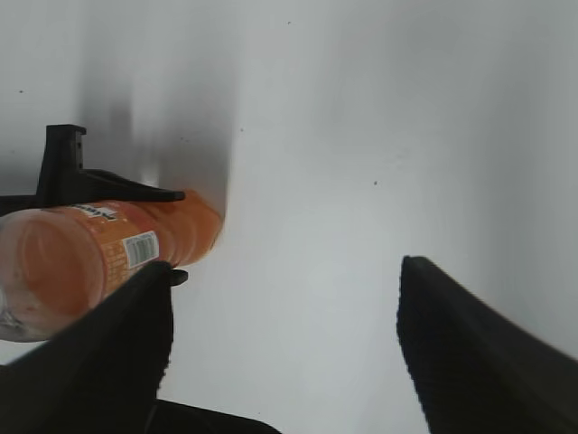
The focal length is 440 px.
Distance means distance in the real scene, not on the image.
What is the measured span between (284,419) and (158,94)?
0.970 feet

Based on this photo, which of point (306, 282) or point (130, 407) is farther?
point (306, 282)

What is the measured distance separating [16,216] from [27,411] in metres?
0.173

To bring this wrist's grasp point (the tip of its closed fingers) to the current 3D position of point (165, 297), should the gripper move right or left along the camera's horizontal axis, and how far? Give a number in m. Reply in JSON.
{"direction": "left", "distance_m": 0.031}

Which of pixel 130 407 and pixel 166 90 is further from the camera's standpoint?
pixel 166 90

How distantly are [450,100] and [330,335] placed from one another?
8.15 inches

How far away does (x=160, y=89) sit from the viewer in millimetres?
367

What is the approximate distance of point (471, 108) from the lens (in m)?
0.324

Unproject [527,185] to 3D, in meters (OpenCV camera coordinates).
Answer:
(0.171, -0.010, 0.324)

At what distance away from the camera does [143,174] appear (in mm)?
379

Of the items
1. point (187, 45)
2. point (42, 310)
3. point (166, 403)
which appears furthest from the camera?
point (166, 403)

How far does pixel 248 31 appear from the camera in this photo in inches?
13.66

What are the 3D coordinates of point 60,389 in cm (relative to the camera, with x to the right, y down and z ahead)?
(-3.4, 2.8, 6.6)

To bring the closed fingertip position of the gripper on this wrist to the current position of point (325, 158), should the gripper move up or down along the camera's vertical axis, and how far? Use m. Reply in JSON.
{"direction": "up", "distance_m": 0.058}

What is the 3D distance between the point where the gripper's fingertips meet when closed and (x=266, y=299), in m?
0.259

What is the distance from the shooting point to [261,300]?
37.4 cm

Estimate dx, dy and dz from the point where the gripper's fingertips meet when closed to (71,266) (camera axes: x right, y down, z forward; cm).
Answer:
(-9.8, 0.5, 8.1)

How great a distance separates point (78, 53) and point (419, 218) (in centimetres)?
31.2

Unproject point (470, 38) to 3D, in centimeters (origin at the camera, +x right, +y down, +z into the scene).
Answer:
(12.8, -11.5, 31.8)

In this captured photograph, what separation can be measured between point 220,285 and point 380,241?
14.0 centimetres

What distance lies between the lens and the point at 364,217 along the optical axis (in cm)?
34.9

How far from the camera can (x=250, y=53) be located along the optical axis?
0.349m

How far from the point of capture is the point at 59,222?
0.208 metres

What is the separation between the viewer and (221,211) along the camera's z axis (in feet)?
1.214

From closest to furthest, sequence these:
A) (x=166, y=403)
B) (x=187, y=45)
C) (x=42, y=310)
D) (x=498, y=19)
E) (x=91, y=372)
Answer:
(x=91, y=372) → (x=42, y=310) → (x=498, y=19) → (x=187, y=45) → (x=166, y=403)

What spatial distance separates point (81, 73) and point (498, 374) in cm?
39.6

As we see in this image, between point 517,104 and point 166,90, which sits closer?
point 517,104
